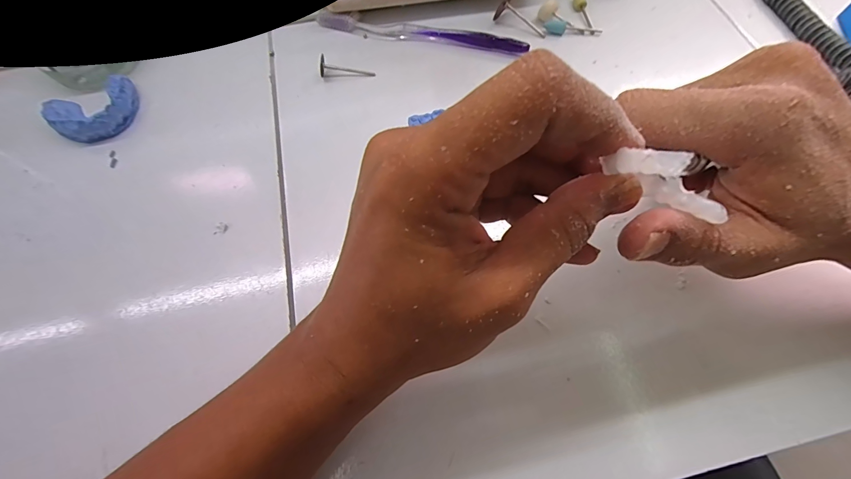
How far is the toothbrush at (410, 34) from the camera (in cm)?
31.2
